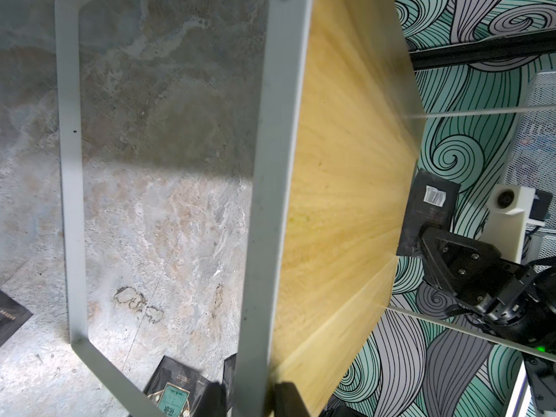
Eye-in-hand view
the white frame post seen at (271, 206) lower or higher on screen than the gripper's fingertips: Higher.
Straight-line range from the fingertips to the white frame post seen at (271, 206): 64 mm.
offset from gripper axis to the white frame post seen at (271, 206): 6 mm right, then 63 mm up.
